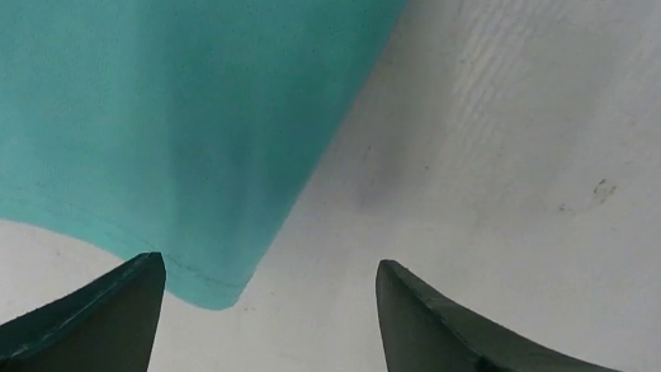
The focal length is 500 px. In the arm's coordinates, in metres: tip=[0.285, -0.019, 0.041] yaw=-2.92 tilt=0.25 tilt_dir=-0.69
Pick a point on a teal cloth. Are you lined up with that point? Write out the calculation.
Teal cloth: pixel (127, 76)
Going straight down, the gripper lands at: (285, 205)
Error right in the picture ≈ -0.049 m
Error up in the picture ≈ 0.044 m
Picture right, in the arm's axes = (cos(yaw), sin(yaw)) = (cos(-2.92), sin(-2.92)) = (-0.976, -0.220)
Picture up, in the arm's axes = (-sin(yaw), cos(yaw)) = (0.220, -0.976)
Move = error right · picture right + error up · picture up = -0.049 · (-0.976, -0.220) + 0.044 · (0.220, -0.976) = (0.058, -0.032) m
Target = tip + move = (0.285, -0.019) + (0.058, -0.032) = (0.343, -0.051) m
Length of the move = √(0.058² + (-0.032)²) = 0.066 m
Lined up (within 0.02 m)? 0.066 ≥ 0.02, so no
